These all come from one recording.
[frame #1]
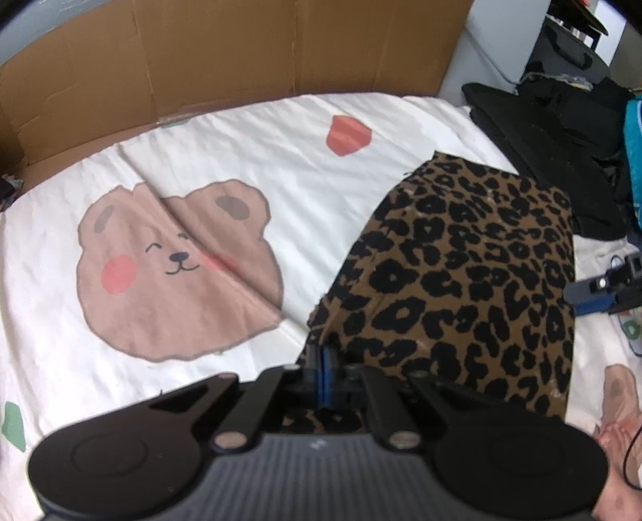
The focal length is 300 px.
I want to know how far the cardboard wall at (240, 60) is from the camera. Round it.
0.29 m
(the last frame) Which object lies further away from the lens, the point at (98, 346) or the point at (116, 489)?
the point at (98, 346)
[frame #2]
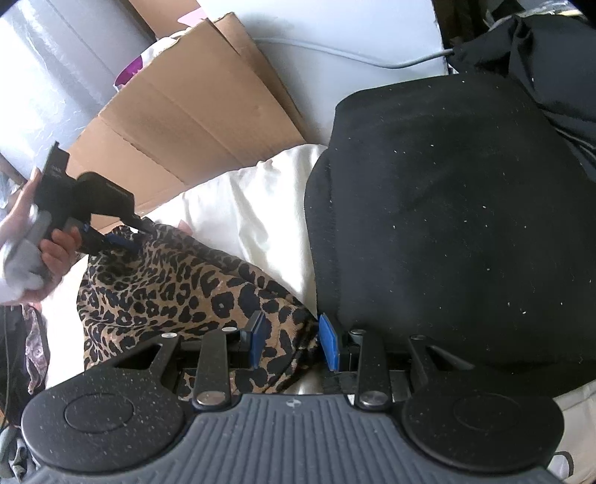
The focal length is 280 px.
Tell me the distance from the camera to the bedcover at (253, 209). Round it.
0.31 m
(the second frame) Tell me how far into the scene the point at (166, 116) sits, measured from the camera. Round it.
0.31 m
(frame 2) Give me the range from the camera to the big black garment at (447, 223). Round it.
0.17 m
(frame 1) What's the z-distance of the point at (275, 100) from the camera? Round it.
0.36 m
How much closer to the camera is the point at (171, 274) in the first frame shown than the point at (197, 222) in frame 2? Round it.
0.15 m
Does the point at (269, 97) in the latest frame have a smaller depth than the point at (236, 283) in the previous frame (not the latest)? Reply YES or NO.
NO
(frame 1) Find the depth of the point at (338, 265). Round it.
0.23 m
